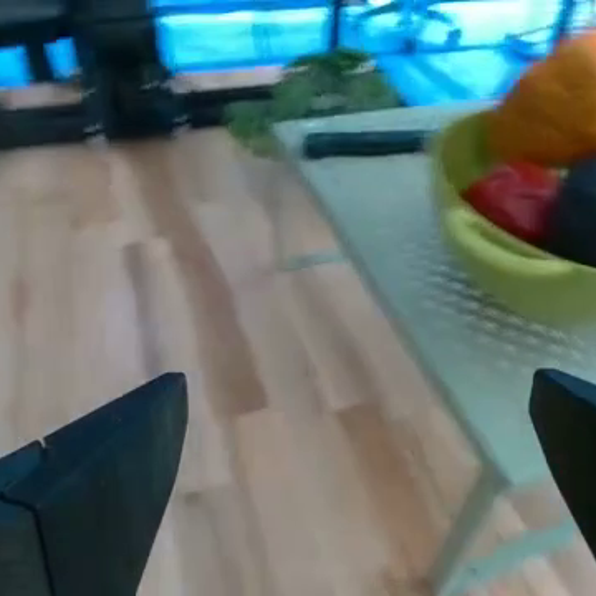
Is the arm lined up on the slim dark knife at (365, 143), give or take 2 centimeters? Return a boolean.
false
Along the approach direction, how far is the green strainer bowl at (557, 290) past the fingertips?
11.0 centimeters.
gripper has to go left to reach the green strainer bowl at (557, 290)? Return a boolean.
false
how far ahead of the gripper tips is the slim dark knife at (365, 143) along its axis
Something like 31.9 centimeters.
